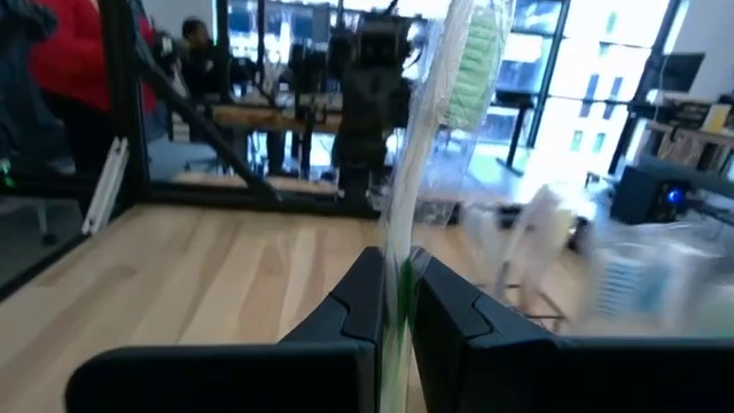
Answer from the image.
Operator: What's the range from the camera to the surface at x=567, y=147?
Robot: 4.54 meters
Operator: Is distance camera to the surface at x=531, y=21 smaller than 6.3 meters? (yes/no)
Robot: yes
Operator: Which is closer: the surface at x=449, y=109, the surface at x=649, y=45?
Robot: the surface at x=449, y=109
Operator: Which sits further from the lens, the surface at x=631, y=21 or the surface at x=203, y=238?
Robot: the surface at x=631, y=21
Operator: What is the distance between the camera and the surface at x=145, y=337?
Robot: 0.34 meters
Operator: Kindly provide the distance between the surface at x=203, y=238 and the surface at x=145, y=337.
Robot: 0.20 meters
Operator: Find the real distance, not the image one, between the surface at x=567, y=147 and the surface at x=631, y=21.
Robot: 1.53 meters
